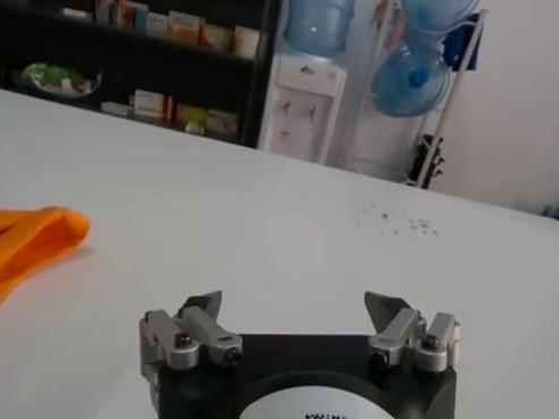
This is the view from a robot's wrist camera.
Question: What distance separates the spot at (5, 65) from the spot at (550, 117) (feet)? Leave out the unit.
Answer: 8.6

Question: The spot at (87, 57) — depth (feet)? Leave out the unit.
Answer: 6.1

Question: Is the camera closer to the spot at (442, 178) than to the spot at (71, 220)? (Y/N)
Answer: N

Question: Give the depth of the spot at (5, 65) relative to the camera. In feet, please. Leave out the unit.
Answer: 6.0

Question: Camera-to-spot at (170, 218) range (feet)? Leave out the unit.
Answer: 1.3

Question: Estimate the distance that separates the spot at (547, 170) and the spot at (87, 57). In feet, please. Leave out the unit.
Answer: 7.7

